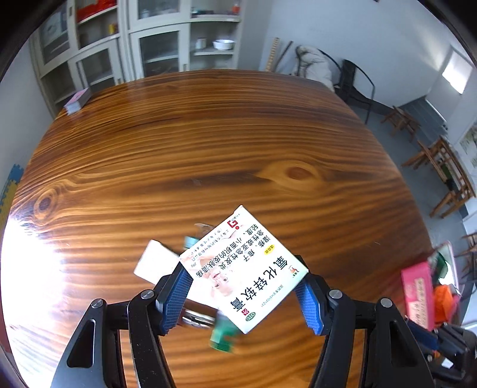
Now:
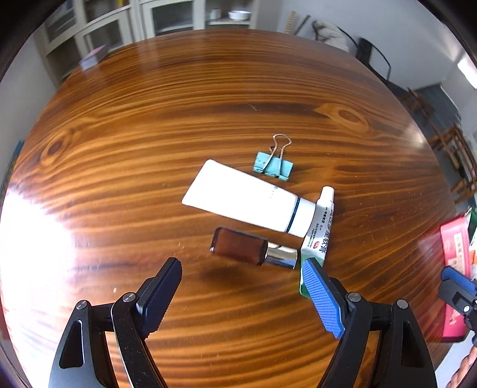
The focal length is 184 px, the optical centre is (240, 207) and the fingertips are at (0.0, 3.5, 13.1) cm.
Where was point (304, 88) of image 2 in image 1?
[255, 148]
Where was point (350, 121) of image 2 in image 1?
[298, 180]
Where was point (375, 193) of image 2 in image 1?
[311, 258]
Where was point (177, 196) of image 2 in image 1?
[131, 268]
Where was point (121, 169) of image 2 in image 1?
[94, 240]
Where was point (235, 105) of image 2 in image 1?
[181, 181]
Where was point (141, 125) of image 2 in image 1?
[108, 200]
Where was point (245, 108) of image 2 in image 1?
[188, 185]
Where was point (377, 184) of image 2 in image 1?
[316, 247]
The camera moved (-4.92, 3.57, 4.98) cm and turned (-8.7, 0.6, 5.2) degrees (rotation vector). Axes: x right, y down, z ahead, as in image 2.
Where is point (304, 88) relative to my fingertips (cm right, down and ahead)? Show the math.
Same point in image 1: (255, 148)
Lens distortion: too large to triangulate
Estimated depth: about 21.1 cm
Right of the camera: about 9.1 cm
Down from the camera: about -17.0 cm
Offset = (right, down, depth) - fingertips = (9.1, -17.0, 21.1) - (0.0, 3.5, 13.1) = (9.1, -20.5, 8.0) cm
Would the fingertips close on that exact spot? no
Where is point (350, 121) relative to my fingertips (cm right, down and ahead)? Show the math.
Same point in image 1: (298, 180)
Lens distortion: too large to triangulate
Estimated depth: about 20.1 cm
Right of the camera: about 15.3 cm
Down from the camera: about -12.0 cm
Offset = (right, down, depth) - fingertips = (15.3, -12.0, 20.1) - (0.0, 3.5, 13.1) = (15.3, -15.5, 7.0) cm
Would the fingertips close on that exact spot? no
